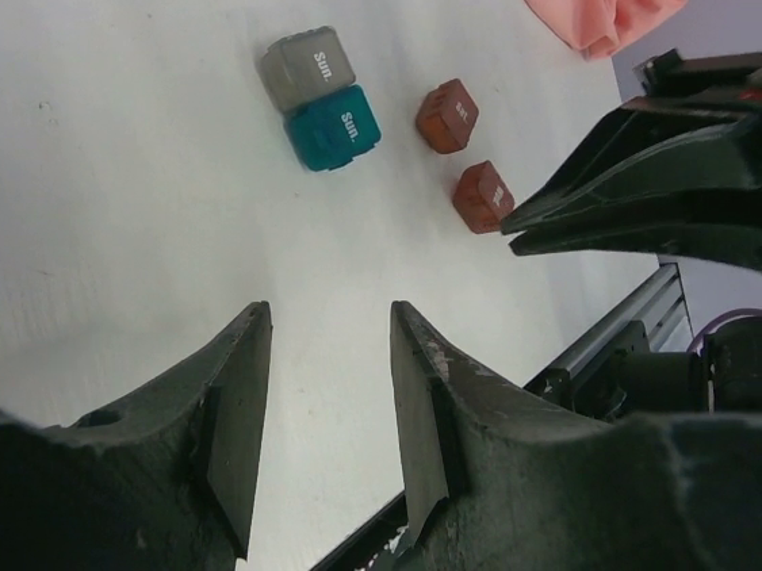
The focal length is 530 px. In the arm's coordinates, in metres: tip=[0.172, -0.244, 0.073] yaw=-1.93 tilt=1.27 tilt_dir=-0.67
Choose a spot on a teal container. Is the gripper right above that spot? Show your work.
Teal container: pixel (333, 130)
Going straight down, the gripper lands at: (205, 331)
Offset right in the image ≈ 0.040 m
Offset up in the image ≈ 0.086 m
Image right, in the arm's axes = (cos(yaw), sin(yaw)) = (cos(-1.93), sin(-1.93)) = (-0.352, -0.936)
Image up, in the arm's axes = (-sin(yaw), cos(yaw)) = (0.936, -0.352)
Move = offset right * image right + offset up * image up = 0.040 * (-0.352, -0.936) + 0.086 * (0.936, -0.352) = (0.066, -0.068) m
New position = tip + move = (0.172, -0.244) + (0.066, -0.068) = (0.238, -0.312) m
Length of the move = sqrt(0.066^2 + (-0.068)^2) = 0.095 m
Lined up (within 0.02 m)? 0.095 >= 0.02, so no
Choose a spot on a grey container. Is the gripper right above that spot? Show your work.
Grey container: pixel (306, 66)
Going straight down, the gripper lands at: (205, 331)
Offset right in the image ≈ 0.025 m
Offset up in the image ≈ 0.110 m
Image right, in the arm's axes = (cos(yaw), sin(yaw)) = (cos(-1.93), sin(-1.93)) = (-0.352, -0.936)
Image up, in the arm's axes = (-sin(yaw), cos(yaw)) = (0.936, -0.352)
Move = offset right * image right + offset up * image up = 0.025 * (-0.352, -0.936) + 0.110 * (0.936, -0.352) = (0.094, -0.062) m
New position = tip + move = (0.172, -0.244) + (0.094, -0.062) = (0.266, -0.306) m
Length of the move = sqrt(0.094^2 + (-0.062)^2) = 0.113 m
Lined up (within 0.02 m)? 0.113 >= 0.02, so no
